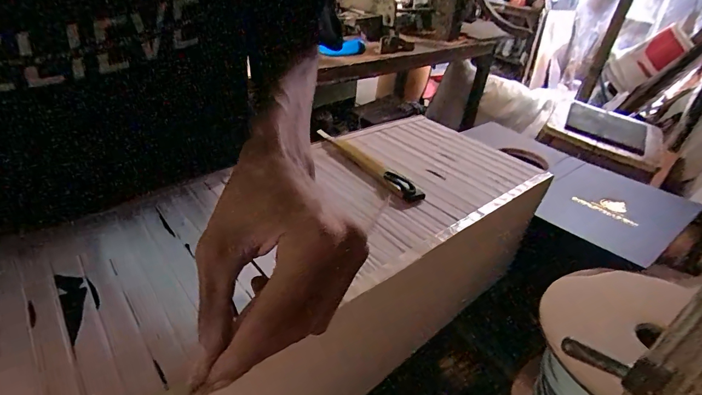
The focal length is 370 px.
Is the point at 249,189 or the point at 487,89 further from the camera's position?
the point at 487,89

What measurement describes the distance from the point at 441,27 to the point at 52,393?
6.655ft

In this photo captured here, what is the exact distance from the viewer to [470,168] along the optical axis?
42.3cm

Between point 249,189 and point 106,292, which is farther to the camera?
point 106,292

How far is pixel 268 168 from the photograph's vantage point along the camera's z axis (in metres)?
0.218

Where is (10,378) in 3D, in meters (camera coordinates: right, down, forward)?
(-0.171, 0.091, 0.187)

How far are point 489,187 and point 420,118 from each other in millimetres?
191

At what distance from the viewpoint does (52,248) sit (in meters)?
0.264

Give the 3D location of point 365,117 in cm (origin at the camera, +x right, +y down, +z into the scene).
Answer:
(7.6, -41.9, 194.6)

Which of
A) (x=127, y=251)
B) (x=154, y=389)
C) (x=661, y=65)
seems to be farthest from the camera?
(x=661, y=65)

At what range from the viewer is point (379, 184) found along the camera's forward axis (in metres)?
0.363

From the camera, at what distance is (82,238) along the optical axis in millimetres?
273

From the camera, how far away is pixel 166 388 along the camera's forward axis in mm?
188

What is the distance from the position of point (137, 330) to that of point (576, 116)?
4.532 ft

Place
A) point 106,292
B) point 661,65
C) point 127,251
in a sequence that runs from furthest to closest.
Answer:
point 661,65
point 127,251
point 106,292

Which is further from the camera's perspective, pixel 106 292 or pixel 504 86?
pixel 504 86

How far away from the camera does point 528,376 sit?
312 mm

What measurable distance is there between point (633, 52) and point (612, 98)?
12.71 inches

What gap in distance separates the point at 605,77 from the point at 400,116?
1267 mm

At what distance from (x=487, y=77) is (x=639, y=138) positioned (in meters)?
1.084

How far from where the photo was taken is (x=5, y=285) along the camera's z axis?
0.236 meters

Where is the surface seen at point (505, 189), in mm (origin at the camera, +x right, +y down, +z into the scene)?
(155, -9, 375)

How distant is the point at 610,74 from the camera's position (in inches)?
84.45
